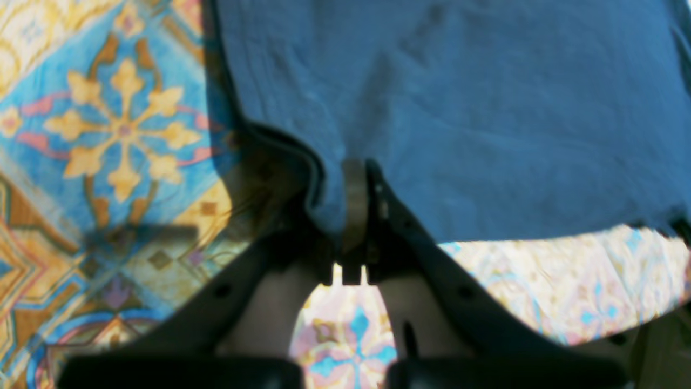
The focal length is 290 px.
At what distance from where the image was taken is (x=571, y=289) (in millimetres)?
253

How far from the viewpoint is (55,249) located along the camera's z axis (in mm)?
126

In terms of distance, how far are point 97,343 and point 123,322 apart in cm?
1.3

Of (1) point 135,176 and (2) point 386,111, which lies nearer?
(1) point 135,176

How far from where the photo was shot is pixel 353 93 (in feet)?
0.55

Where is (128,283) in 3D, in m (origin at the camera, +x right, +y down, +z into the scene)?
(-0.104, 0.040, 0.136)

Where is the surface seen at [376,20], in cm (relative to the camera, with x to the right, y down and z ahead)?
(1.4, -10.3, 17.0)

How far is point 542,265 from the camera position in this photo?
23.9 centimetres

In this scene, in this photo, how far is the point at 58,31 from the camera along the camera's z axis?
126 mm

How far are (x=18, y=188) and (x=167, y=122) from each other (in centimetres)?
6.4

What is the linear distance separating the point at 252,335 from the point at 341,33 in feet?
0.52

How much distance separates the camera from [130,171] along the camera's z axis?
0.14 metres

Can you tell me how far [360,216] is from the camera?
0.323 feet

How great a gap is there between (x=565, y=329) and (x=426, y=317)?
25.9 cm

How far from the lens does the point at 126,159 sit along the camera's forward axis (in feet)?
0.44

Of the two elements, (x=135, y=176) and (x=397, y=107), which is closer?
(x=135, y=176)

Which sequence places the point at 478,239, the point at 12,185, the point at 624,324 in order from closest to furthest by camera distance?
the point at 12,185, the point at 478,239, the point at 624,324

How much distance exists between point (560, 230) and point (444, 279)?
0.22 m

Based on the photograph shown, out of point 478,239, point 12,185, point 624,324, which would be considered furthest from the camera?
point 624,324

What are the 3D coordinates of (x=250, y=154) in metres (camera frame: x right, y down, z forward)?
(-0.053, -0.023, 0.155)

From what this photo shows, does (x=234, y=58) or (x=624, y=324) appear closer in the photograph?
(x=234, y=58)

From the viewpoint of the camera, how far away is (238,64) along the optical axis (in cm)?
14.3

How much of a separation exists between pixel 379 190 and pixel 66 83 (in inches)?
5.77
